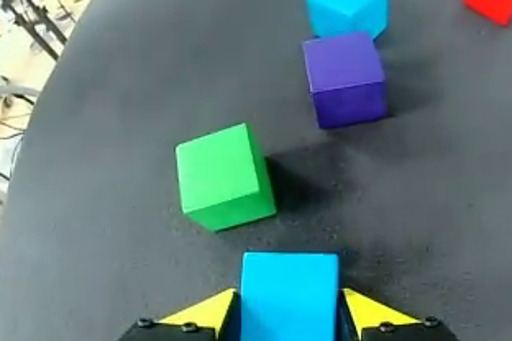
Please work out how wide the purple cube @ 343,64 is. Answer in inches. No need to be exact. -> I'd put it at 1 in.
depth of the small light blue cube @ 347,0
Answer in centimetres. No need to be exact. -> Close to 15 cm.
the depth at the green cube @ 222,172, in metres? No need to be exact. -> Somewhere near 0.12 m.
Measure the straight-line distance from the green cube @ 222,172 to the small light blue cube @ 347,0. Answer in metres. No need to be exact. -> About 0.10 m, straight-line.
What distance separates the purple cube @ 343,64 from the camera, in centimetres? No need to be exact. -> I'd estimate 13 cm.
